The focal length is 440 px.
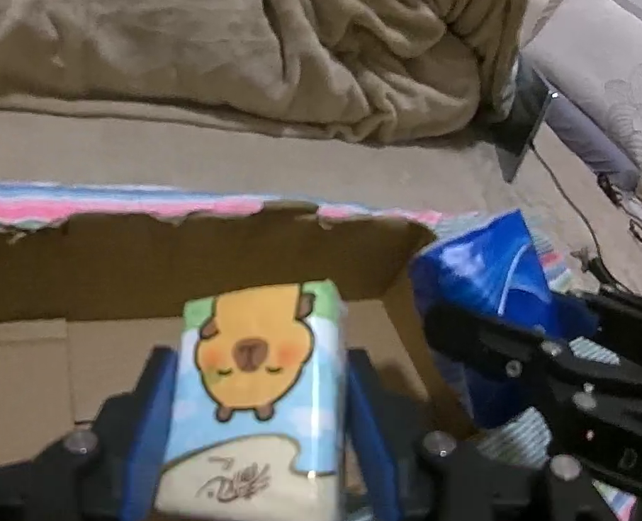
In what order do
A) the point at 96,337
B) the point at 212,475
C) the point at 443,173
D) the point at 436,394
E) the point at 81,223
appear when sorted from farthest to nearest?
the point at 443,173
the point at 436,394
the point at 96,337
the point at 81,223
the point at 212,475

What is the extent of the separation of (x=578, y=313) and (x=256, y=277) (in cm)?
15.5

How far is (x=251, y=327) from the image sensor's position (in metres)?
0.110

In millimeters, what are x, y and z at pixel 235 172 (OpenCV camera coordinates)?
(-75, -78, 375)

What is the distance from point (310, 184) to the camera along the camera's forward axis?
40.8cm

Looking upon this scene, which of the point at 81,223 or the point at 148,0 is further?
the point at 148,0

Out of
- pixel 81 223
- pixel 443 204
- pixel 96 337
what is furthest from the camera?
pixel 443 204

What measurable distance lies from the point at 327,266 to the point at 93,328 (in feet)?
0.420

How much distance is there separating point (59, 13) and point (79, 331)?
277 millimetres

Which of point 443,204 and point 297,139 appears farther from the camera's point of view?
point 443,204

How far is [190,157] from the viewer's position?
36.1 centimetres

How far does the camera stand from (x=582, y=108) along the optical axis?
3.613 ft

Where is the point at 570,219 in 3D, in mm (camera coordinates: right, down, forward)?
(431, -66, 657)

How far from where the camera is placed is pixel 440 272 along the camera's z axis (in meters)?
0.148

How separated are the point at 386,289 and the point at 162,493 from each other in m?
0.210

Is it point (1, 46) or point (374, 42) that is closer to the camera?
point (1, 46)

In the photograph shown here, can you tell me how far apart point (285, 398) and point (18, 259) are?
0.132m

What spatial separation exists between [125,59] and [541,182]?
0.693 meters

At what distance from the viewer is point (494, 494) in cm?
7.0

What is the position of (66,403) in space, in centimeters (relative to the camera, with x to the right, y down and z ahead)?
(-11.1, 6.6, 16.2)

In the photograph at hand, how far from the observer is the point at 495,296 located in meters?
0.142

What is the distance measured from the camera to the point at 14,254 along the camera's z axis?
0.147 meters

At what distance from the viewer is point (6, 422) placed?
0.469 feet
